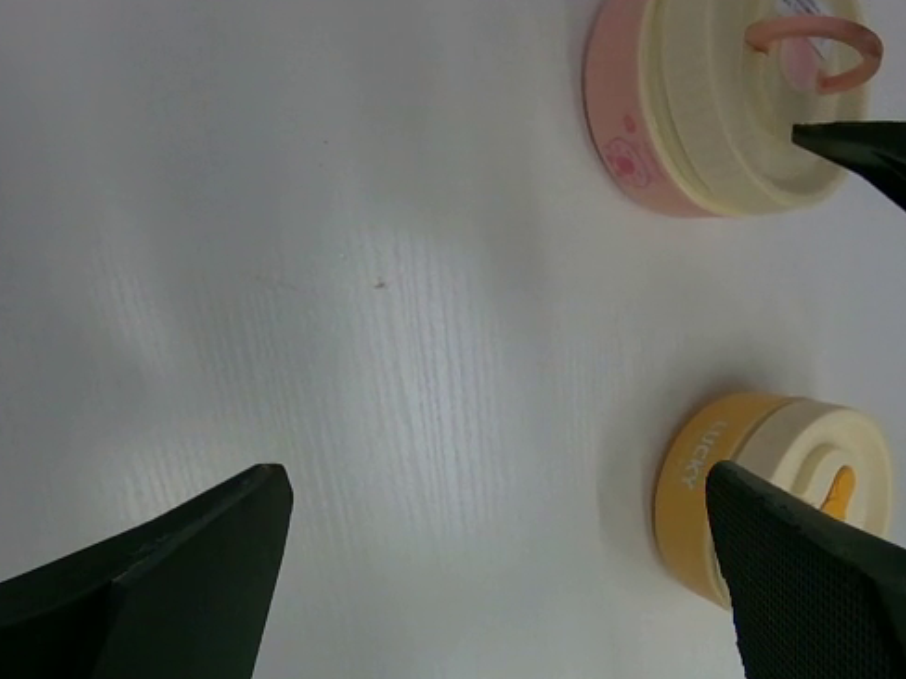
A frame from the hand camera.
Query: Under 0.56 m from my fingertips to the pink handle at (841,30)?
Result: Yes.
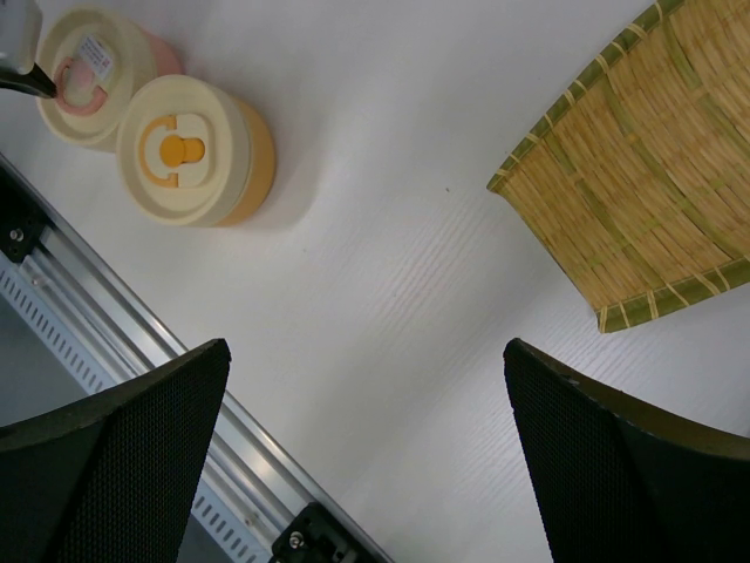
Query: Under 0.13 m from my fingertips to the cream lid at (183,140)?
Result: No.
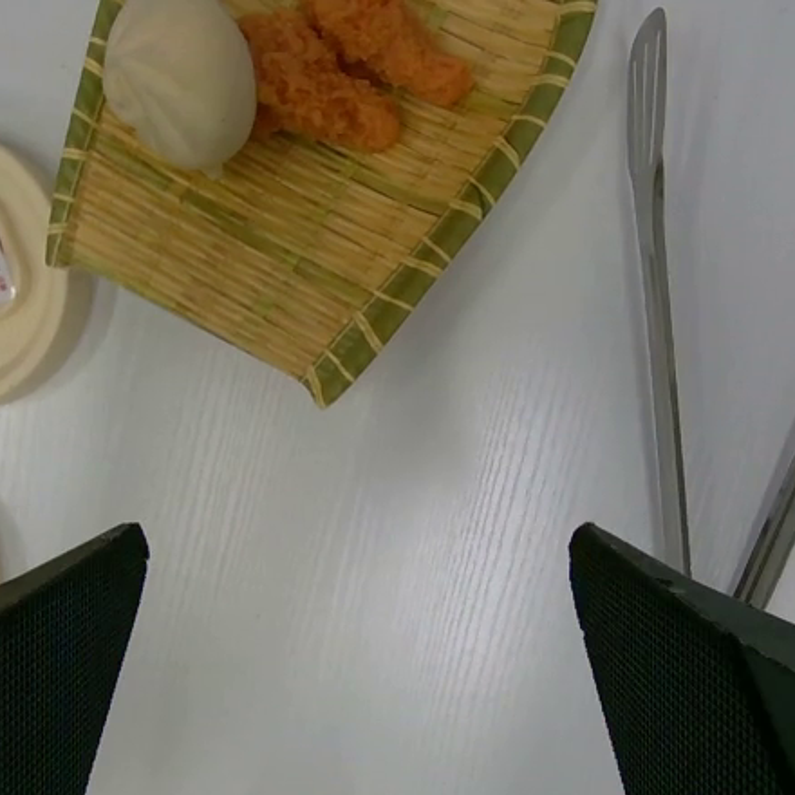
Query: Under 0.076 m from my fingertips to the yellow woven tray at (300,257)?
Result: No.
